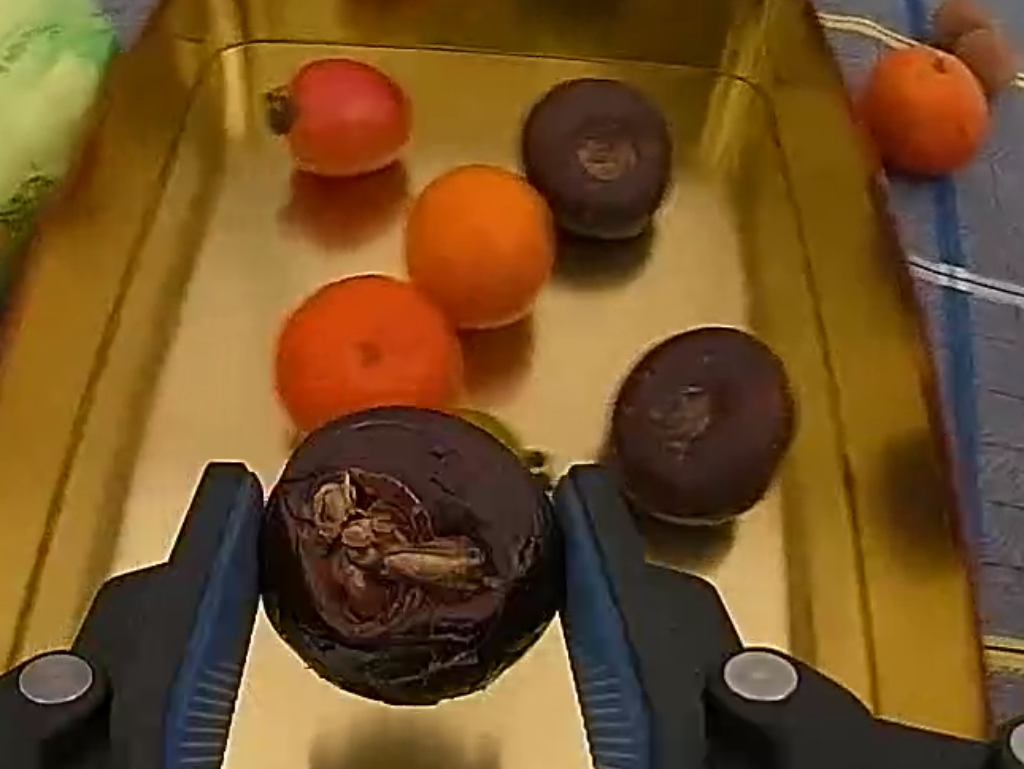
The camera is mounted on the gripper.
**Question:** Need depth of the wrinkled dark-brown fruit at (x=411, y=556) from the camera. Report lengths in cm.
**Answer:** Around 10.3 centimeters.

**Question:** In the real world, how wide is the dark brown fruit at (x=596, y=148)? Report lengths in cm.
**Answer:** It's about 3.9 centimeters across.

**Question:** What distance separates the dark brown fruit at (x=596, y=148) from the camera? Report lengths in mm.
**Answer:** Its depth is about 242 millimeters.

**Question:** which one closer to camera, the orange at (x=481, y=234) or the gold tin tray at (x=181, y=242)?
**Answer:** It looks like the orange is nearer.

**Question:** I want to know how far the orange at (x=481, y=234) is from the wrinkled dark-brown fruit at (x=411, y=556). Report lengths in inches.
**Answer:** They're about 4.7 inches apart.

